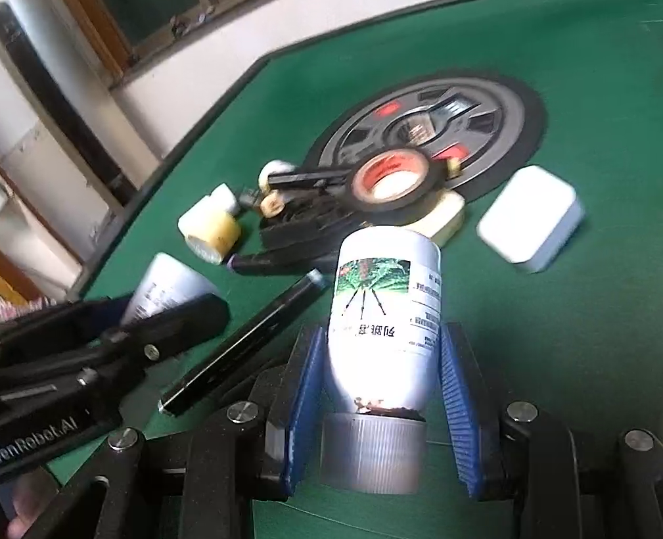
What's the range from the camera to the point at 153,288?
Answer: Roughly 0.157 metres.
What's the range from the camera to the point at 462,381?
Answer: Roughly 0.089 metres.
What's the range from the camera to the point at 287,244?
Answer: Roughly 0.261 metres.
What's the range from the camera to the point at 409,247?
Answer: Roughly 0.118 metres.
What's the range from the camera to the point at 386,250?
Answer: Roughly 0.117 metres.
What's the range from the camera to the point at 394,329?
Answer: Roughly 0.107 metres.
